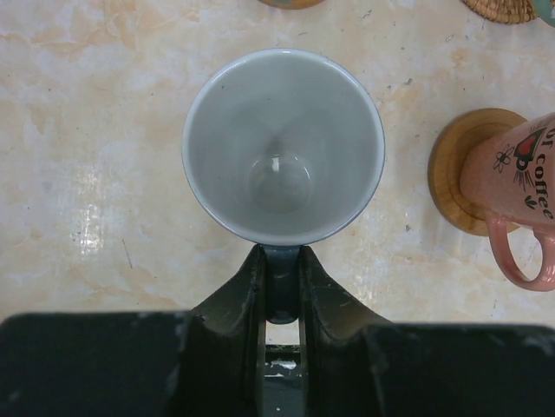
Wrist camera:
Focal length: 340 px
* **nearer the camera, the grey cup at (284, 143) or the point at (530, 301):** the grey cup at (284, 143)
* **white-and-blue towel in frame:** no
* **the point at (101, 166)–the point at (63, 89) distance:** 53 mm
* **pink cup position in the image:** (519, 204)
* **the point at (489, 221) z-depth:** 215 mm
